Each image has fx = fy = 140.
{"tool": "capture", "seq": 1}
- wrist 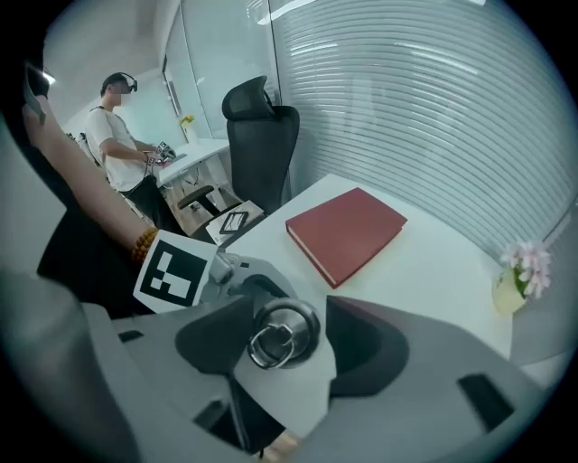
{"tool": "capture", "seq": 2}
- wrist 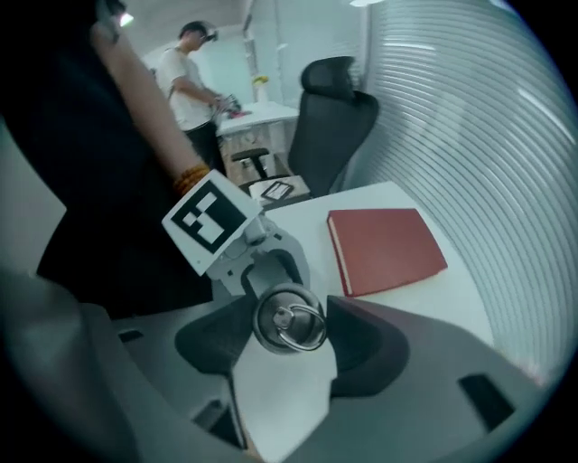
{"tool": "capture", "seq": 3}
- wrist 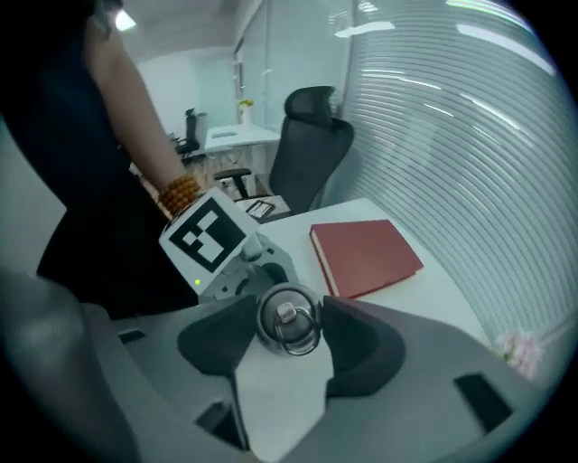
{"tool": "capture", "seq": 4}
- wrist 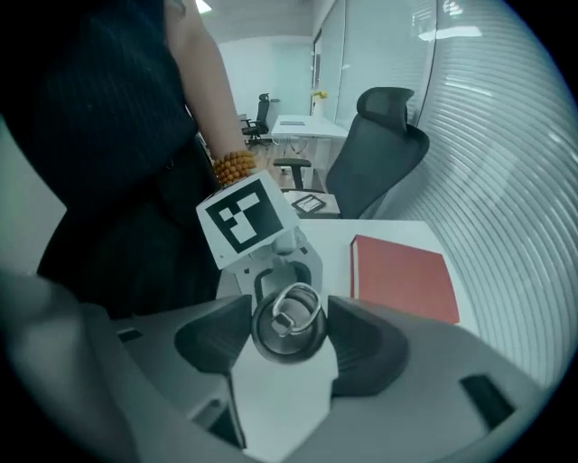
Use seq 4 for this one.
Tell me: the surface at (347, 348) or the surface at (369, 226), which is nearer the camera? the surface at (347, 348)
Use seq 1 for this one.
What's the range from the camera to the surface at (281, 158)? 19.8 inches
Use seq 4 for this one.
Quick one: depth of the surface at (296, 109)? 97.7 inches
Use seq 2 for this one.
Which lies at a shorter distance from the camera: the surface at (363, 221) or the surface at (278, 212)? the surface at (363, 221)
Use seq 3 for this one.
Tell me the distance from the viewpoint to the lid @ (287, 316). 3.5 inches
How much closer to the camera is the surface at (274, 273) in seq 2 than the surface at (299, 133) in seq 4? 22.2 inches
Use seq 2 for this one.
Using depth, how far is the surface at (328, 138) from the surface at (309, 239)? 18.8 inches
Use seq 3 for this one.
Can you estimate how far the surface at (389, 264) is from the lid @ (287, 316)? 11.1 inches
